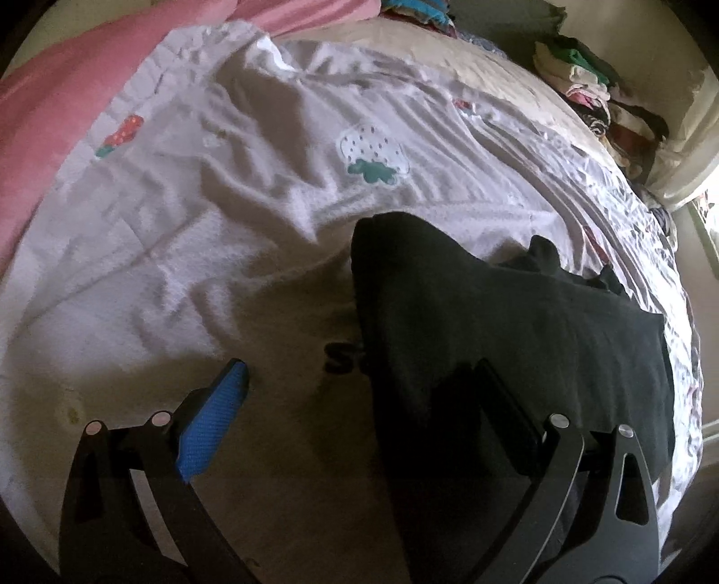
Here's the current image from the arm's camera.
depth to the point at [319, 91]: 211 millimetres
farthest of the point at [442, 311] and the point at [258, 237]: the point at [258, 237]
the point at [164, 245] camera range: 135 millimetres
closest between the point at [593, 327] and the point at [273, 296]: the point at [273, 296]
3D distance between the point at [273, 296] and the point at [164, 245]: 81 millimetres
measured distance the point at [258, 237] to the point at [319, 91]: 169 millimetres
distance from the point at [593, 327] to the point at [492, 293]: 115 millimetres
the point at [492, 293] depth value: 136 millimetres
